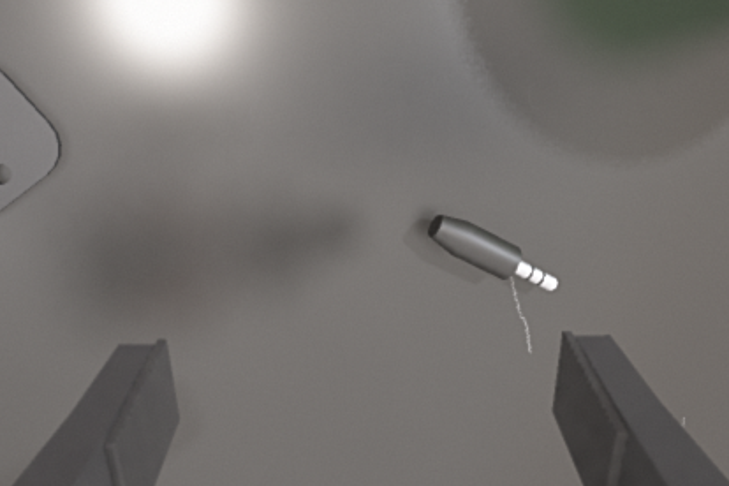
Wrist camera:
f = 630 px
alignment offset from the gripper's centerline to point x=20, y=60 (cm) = left: 6 / up: 4
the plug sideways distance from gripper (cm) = right: 3
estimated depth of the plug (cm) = 14
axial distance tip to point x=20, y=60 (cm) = 5
